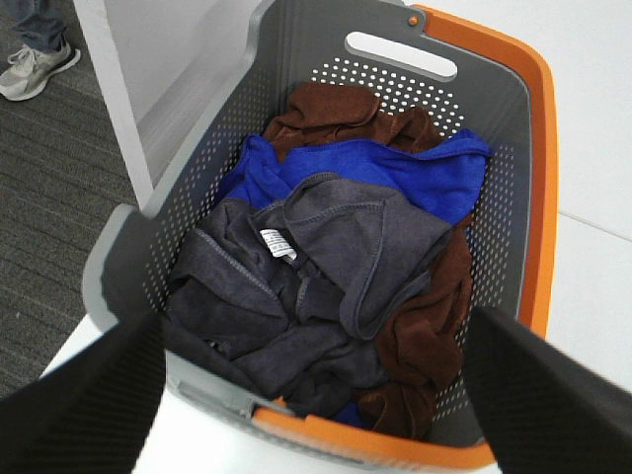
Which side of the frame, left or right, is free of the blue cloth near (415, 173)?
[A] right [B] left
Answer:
[B] left
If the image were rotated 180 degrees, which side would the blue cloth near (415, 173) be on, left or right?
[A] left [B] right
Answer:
[A] left
